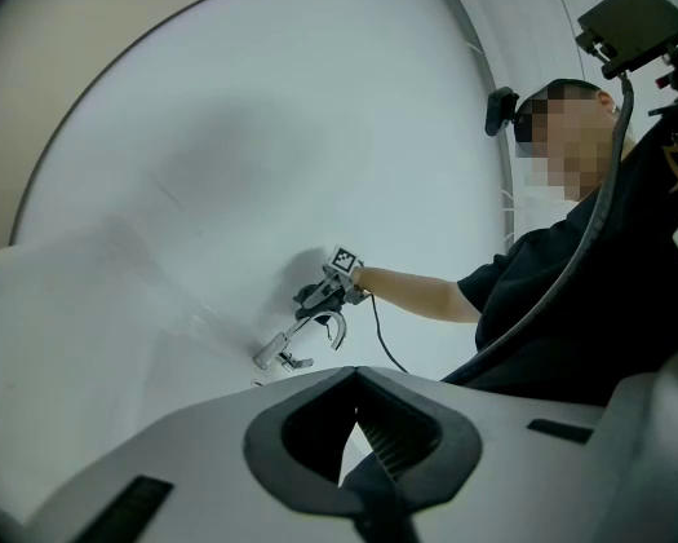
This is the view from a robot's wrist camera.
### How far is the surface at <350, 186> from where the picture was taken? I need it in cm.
56.2 cm

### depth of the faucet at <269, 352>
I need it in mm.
520 mm

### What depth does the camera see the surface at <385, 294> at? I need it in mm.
479 mm

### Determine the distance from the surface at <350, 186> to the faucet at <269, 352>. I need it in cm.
54.1 cm

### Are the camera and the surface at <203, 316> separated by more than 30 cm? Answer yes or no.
Yes

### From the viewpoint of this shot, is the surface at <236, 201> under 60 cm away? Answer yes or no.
Yes

